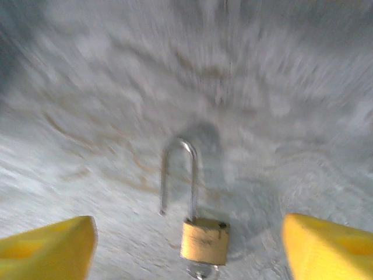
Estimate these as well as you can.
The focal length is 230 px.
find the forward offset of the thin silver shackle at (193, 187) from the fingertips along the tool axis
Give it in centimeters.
5.7
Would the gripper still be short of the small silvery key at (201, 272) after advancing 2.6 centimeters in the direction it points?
yes
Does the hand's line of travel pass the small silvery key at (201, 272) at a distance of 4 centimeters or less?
no
